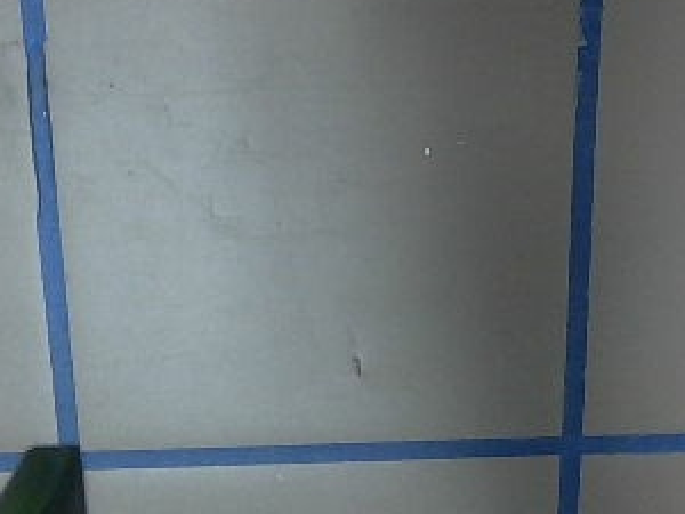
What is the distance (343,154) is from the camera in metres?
0.47

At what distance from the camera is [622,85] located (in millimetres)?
466

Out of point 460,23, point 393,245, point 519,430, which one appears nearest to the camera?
point 460,23

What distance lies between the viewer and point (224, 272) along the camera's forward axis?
487 mm

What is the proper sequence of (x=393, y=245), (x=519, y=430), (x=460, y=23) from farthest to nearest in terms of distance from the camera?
(x=519, y=430) > (x=393, y=245) > (x=460, y=23)

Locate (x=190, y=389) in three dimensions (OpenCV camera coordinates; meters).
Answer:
(-0.071, 0.062, 0.505)

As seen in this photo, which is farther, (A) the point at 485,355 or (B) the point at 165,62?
(A) the point at 485,355

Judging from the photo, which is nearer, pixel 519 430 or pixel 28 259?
pixel 28 259

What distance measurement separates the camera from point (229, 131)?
1.530ft

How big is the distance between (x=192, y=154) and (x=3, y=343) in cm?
12.7

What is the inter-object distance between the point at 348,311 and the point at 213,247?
0.07 metres

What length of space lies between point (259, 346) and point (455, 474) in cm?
11.6

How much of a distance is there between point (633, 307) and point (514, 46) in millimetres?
135

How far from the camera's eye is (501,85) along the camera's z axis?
0.46m

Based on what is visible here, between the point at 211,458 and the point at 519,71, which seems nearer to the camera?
the point at 519,71

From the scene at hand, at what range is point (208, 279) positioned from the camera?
1.601 ft

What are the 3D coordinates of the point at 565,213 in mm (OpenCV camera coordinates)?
(101, -20, 484)

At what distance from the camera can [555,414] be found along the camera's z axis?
20.32 inches

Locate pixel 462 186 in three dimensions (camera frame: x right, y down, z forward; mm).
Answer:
(54, -32, 479)

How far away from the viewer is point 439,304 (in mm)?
496

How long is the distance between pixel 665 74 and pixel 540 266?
10.2cm

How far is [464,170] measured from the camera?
0.48 metres

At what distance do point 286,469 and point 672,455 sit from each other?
18.7 centimetres
